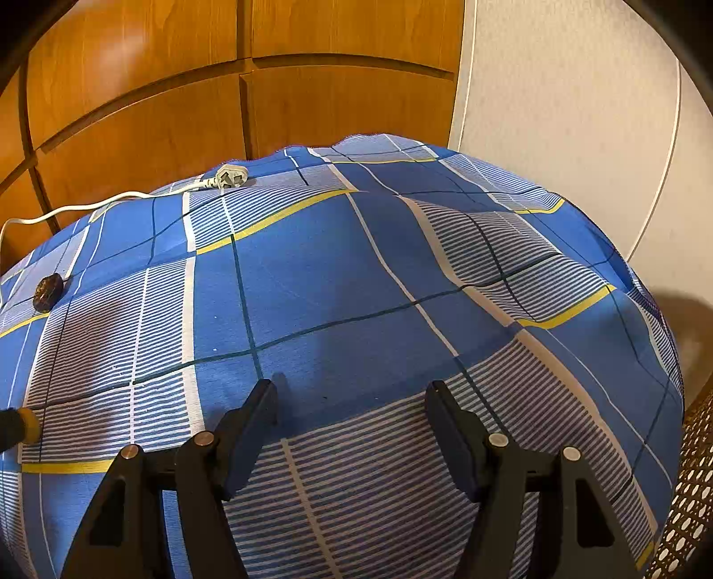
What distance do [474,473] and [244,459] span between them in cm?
6.8

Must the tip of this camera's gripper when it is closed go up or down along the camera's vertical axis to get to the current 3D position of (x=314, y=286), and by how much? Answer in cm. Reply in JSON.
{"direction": "up", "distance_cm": 5.2}

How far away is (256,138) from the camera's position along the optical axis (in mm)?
340

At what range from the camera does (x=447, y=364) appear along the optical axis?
0.133m

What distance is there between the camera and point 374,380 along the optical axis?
0.415 feet

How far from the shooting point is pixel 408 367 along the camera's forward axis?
132 millimetres

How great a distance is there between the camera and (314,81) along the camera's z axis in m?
0.304

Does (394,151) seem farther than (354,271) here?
Yes

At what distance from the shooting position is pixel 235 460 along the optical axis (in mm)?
66

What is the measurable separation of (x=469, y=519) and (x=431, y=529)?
0.017m

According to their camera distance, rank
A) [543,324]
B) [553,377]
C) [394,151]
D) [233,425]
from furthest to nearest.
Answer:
[394,151] → [543,324] → [553,377] → [233,425]

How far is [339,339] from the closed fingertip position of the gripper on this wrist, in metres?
0.026

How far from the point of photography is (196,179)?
30.4 centimetres

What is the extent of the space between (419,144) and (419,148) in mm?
13

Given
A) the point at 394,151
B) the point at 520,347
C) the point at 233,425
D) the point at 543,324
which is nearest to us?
the point at 233,425

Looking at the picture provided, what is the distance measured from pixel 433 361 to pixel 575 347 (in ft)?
0.353

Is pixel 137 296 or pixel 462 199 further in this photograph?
pixel 462 199

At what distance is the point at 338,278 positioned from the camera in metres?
0.174

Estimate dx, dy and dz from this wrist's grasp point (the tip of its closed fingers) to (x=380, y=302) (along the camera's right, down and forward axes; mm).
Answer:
(17, -42, 32)

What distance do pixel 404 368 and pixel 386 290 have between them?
0.055 meters

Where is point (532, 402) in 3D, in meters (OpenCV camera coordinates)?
(0.089, 0.045, 0.108)

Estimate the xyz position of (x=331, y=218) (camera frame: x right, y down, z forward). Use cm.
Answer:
(-1.4, -6.8, 19.4)

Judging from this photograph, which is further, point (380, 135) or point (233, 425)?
point (380, 135)

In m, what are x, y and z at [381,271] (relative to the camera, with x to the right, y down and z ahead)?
(0.020, -0.026, 0.180)

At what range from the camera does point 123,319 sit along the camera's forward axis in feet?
0.471

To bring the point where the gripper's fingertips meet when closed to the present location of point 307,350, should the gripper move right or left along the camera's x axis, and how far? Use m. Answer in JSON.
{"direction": "left", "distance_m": 0.023}

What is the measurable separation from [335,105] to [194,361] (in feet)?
1.384
